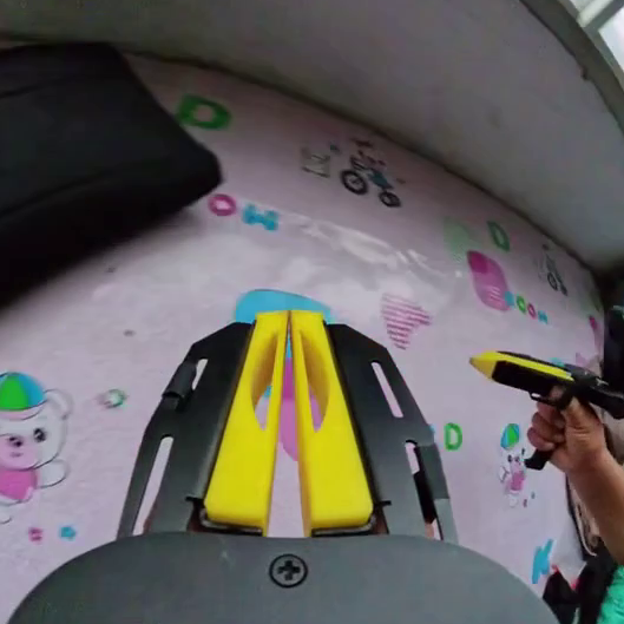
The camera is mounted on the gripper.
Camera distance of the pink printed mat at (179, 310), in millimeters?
261 mm.
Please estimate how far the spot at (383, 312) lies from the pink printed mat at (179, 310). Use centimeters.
21.4 cm.
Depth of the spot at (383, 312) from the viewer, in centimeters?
36.3 cm.
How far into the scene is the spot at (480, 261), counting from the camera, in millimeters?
506 mm.
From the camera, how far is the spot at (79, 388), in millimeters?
203 mm.
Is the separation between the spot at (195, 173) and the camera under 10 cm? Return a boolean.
False
